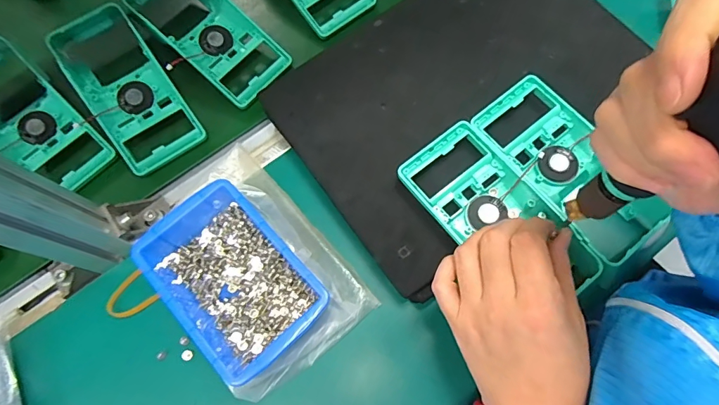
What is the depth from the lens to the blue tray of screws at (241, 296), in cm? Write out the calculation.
Edges: (171, 210), (284, 352)
Real size across the view ≈ 15.3 cm
Size in pixels = √((284 - 171)² + (352 - 210)²) = 181 px
Focal length ≈ 420 px
Distance = focal length × real size / size in pixels = 420 × 15.3 / 181 = 35.5 cm
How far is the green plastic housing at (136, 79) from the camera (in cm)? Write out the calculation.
Edges: (78, 18), (175, 159)
Real size across the view ≈ 17.9 cm
Size in pixels = √((175 - 78)² + (159 - 18)²) = 171 px
Distance = focal length × real size / size in pixels = 420 × 17.9 / 171 = 44.0 cm
